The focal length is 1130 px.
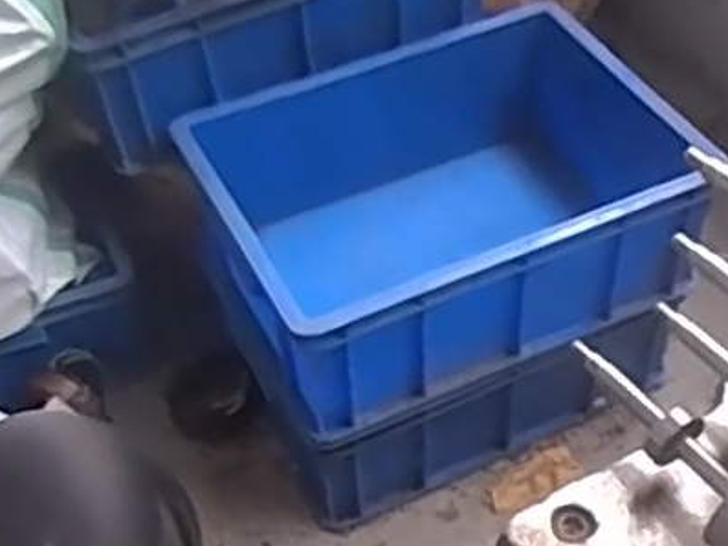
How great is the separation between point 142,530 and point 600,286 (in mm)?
560

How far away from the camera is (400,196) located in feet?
3.759

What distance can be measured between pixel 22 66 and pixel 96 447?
0.506 m

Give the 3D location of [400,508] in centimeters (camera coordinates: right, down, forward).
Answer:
(3.4, 22.1, 104.7)

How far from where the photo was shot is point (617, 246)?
931mm

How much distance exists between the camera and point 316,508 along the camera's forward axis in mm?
1053

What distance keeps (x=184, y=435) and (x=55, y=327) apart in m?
0.159

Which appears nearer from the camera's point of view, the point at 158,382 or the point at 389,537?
the point at 389,537

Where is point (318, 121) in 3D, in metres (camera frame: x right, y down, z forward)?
(-0.042, -0.139, 1.080)

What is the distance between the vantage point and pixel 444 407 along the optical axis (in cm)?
96.9

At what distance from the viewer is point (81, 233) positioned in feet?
3.790

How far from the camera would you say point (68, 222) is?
115.3cm

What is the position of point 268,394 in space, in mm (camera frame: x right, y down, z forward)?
(-83, 108, 992)

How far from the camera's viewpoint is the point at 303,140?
1088 mm

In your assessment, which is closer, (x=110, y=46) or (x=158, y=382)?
(x=110, y=46)

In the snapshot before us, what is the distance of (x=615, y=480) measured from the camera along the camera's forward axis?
552 mm

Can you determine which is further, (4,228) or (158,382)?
(158,382)

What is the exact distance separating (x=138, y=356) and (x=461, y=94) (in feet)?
1.387

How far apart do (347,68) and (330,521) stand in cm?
41.7

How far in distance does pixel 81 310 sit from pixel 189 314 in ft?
0.401

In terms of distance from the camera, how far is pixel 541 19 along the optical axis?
112.0cm
